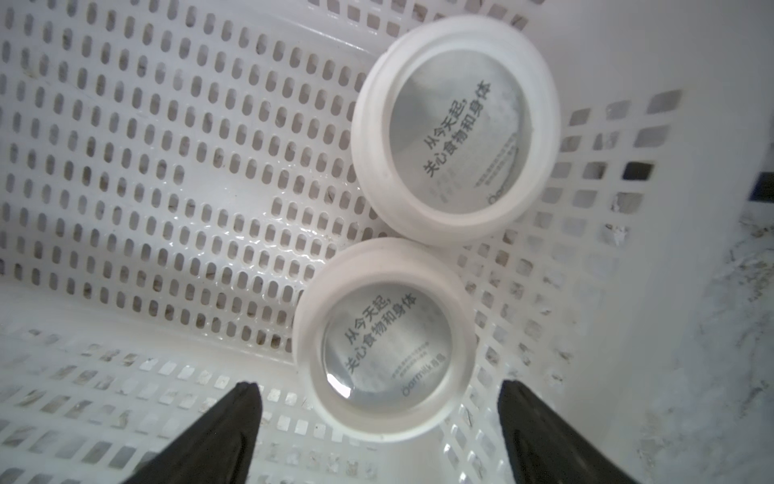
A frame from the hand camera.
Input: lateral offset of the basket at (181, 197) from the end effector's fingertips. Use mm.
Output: left by 118 millimetres
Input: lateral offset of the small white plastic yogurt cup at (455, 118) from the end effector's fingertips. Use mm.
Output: right by 23 millimetres
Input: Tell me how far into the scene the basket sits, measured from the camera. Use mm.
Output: about 159 millimetres
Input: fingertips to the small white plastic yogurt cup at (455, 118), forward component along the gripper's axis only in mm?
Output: about 32 millimetres
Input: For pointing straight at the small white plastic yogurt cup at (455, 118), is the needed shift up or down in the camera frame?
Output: up
